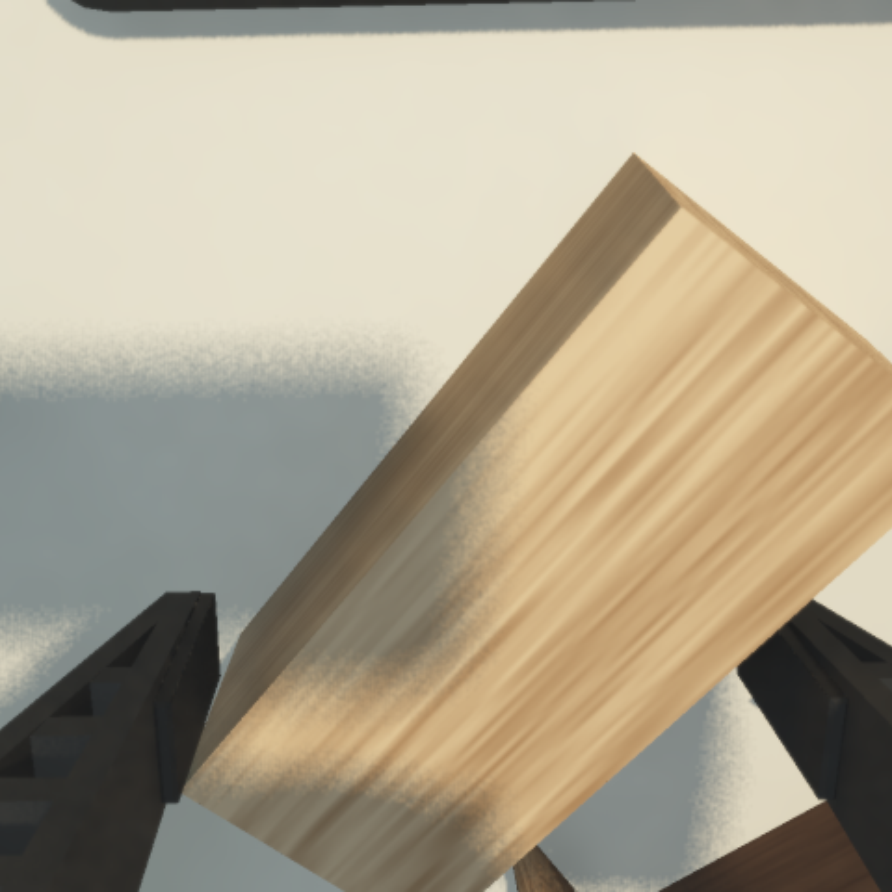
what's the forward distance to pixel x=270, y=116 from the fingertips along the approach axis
1.3 cm
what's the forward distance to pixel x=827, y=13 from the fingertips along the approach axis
0.6 cm
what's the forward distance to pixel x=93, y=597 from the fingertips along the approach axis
2.5 cm
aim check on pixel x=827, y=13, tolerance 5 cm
no
